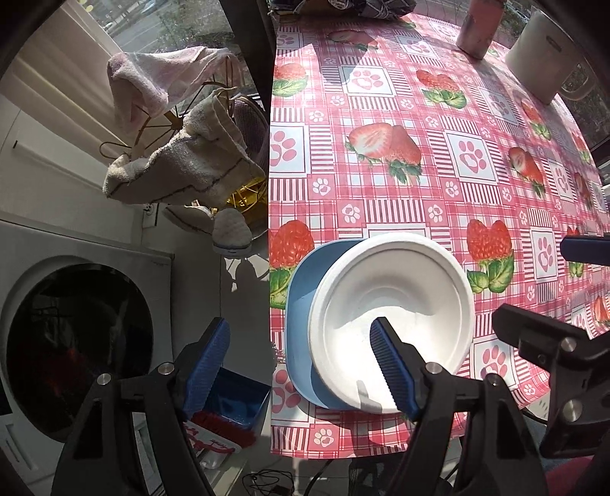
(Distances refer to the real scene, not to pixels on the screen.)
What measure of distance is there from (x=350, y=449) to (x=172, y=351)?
87.5 centimetres

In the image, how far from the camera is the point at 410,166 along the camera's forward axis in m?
0.213

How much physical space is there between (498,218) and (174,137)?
1.371 ft

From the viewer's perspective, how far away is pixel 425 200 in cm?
20.8

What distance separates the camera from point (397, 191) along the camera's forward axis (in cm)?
21.2

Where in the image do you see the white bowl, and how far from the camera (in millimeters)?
[393, 305], 177 millimeters

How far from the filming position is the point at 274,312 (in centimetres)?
20.3

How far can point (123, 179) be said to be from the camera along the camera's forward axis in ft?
0.850

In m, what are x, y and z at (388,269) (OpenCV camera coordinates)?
(0.067, 0.008, 0.167)

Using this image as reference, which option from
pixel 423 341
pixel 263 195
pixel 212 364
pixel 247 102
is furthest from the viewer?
pixel 263 195

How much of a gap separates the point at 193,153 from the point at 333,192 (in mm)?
212

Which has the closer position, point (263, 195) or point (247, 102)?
point (247, 102)

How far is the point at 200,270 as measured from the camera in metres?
0.821

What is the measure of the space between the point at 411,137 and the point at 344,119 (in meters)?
0.079

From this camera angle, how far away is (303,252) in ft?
0.688

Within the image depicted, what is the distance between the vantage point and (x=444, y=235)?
20.1 centimetres

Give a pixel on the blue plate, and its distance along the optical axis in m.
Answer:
[301, 286], 0.182 m

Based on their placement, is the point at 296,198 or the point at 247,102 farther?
the point at 247,102

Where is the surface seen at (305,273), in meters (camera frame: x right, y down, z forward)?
(0.004, 0.011, 0.180)
